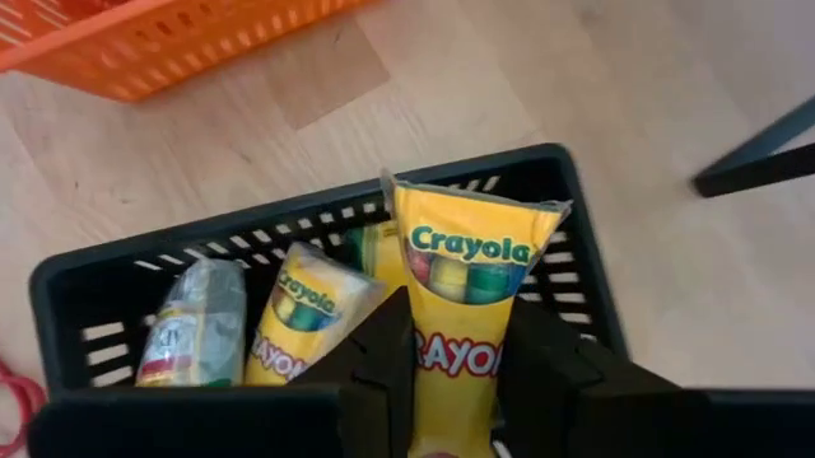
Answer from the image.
How far would my fingertips travel in a straight line to get to the yellow crayon pack located at (470, 286) (metres)? A rough figure will do. Reply in plain English.
=> The gap is 0.03 metres.
